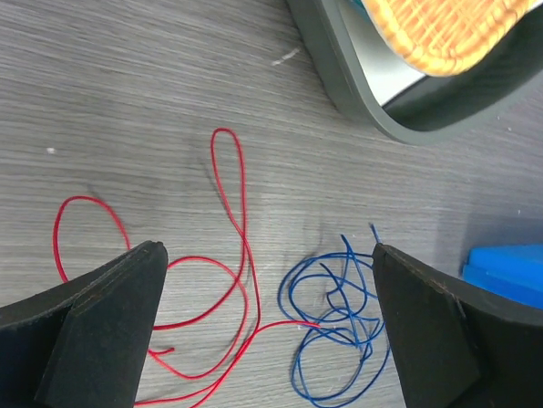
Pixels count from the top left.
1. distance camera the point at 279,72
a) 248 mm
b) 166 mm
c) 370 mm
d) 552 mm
a) 248 mm
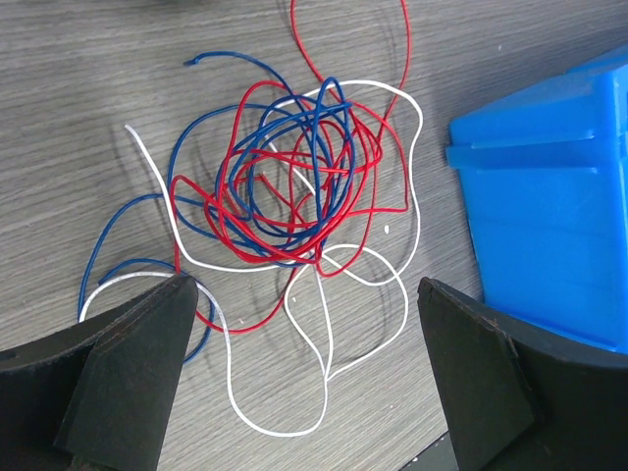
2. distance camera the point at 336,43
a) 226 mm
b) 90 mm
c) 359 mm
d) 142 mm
a) 226 mm
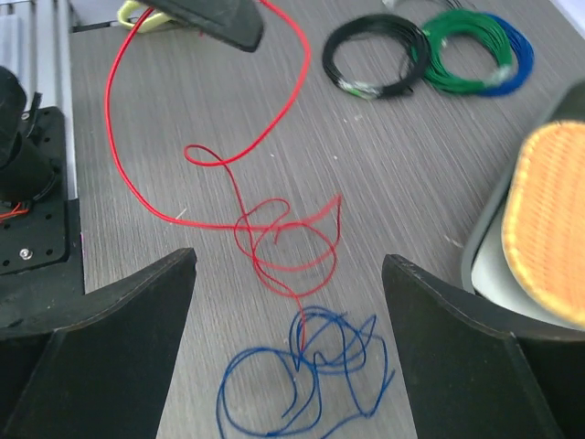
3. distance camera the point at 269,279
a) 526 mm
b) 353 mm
b) 353 mm
